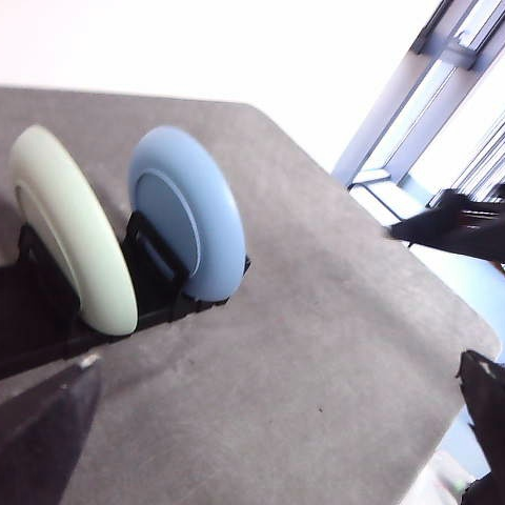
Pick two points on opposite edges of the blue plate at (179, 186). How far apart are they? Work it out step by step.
Real span: about 18.4 cm
Edge pixels: (144, 136), (236, 288)
Span in pixels = sqrt((236 - 144)^2 + (288 - 136)^2) = 178 px
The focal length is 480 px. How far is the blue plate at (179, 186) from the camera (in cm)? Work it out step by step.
Distance = focal length * real span / span in pixels = 480 * 18.4 / 178 = 49.6 cm
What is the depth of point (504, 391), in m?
0.099
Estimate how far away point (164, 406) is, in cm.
47.1
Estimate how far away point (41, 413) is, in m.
0.096
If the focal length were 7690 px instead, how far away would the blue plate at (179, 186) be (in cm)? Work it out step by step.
Distance = focal length * real span / span in pixels = 7690 * 18.4 / 178 = 794.9 cm
